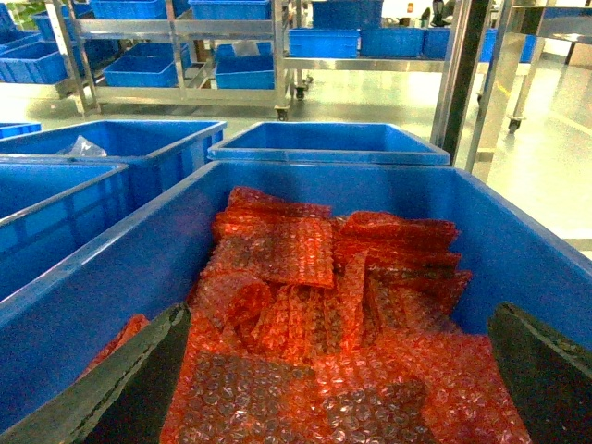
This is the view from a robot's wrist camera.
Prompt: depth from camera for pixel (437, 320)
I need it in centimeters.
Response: 37.6 centimeters

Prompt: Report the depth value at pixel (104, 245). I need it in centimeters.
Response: 26.3 centimeters

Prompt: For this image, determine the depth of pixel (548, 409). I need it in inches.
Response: 3.2 inches

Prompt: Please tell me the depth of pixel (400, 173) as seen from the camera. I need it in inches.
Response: 20.2 inches

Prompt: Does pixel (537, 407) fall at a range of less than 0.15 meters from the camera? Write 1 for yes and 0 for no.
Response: 1

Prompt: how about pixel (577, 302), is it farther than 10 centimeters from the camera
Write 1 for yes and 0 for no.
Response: 1

